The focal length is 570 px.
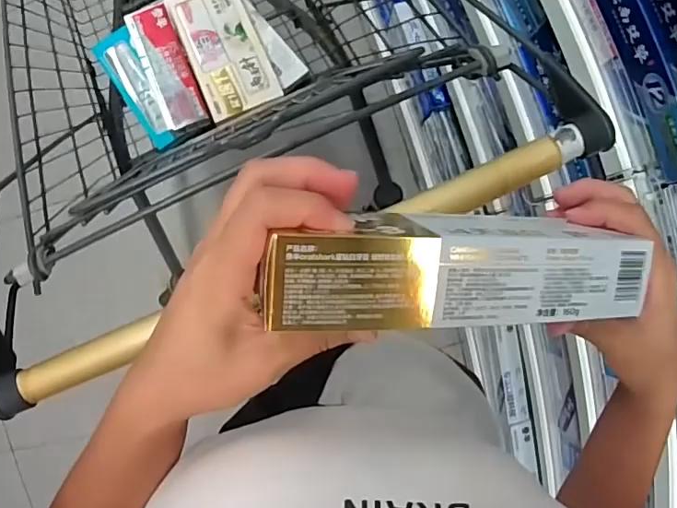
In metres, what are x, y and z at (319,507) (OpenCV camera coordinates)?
(-0.005, 0.105, 0.219)

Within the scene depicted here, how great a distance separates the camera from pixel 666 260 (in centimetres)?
27.8

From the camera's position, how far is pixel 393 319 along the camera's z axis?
0.235 m

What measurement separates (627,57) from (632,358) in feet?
1.176

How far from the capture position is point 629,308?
0.894 ft

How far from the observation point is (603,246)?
0.842 ft

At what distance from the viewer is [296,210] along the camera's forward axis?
8.66 inches

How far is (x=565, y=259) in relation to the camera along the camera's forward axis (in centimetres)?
25.1

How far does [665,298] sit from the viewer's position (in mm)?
279

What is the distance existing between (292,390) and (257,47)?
609mm

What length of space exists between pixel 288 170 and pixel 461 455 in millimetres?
155

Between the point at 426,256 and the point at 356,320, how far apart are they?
0.039 m

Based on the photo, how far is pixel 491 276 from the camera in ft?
0.795

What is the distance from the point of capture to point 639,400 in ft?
1.000

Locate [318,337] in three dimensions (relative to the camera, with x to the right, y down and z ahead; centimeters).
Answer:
(-0.8, 3.6, 24.2)

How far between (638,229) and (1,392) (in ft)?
1.413

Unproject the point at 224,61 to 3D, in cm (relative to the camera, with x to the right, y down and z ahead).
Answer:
(-16.8, -29.6, 82.2)
